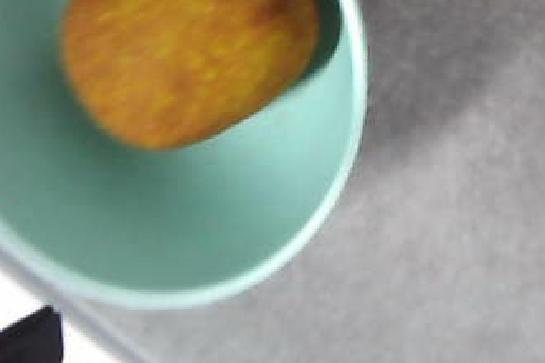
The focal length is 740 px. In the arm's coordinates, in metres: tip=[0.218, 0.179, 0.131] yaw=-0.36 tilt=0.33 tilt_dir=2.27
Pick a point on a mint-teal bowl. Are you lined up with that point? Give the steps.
Mint-teal bowl: at (119, 225)
Where the gripper would land: (439, 177)
Offset right in the picture ≈ -0.086 m
Offset up in the picture ≈ -0.012 m
Picture right, in the arm's axes = (cos(yaw), sin(yaw)) = (cos(-0.36), sin(-0.36)) = (0.936, -0.352)
Picture up, in the arm's axes = (-sin(yaw), cos(yaw)) = (0.352, 0.936)
Move = offset right · picture right + offset up · picture up = -0.086 · (0.936, -0.352) + (-0.012) · (0.352, 0.936) = (-0.085, 0.019) m
Goal = tip + move = (0.218, 0.179) + (-0.085, 0.019) = (0.133, 0.198) m
Distance to move = √((-0.085)² + 0.019²) = 0.087 m
Lined up (within 0.02 m)? 0.087 ≥ 0.02, so no
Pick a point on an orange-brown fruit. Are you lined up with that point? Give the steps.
Orange-brown fruit: at (194, 27)
Where the gripper would land: (439, 177)
Offset right in the picture ≈ -0.056 m
Offset up in the picture ≈ 0.045 m
Picture right, in the arm's axes = (cos(yaw), sin(yaw)) = (cos(-0.36), sin(-0.36)) = (0.936, -0.352)
Picture up, in the arm's axes = (-sin(yaw), cos(yaw)) = (0.352, 0.936)
Move = offset right · picture right + offset up · picture up = -0.056 · (0.936, -0.352) + 0.045 · (0.352, 0.936) = (-0.037, 0.062) m
Goal = tip + move = (0.218, 0.179) + (-0.037, 0.062) = (0.181, 0.241) m
Distance to move = √((-0.037)² + 0.062²) = 0.072 m
Lined up (within 0.02 m)? 0.072 ≥ 0.02, so no
